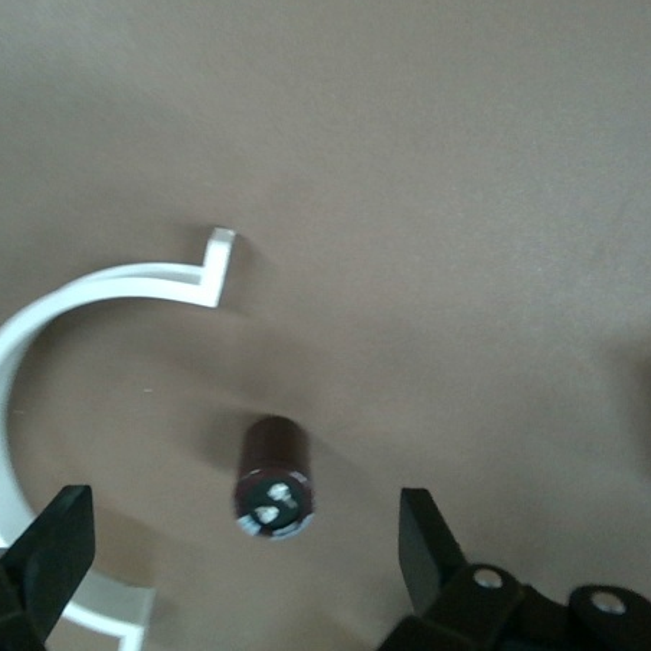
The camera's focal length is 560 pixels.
Scanning the photo from its right edge to its left, does the centre come before or after the white curved clip?
[A] after
[B] before
[B]
To shift the view from the capacitor toward the white curved clip, should the camera pan right or left?
[A] right
[B] left
[B]
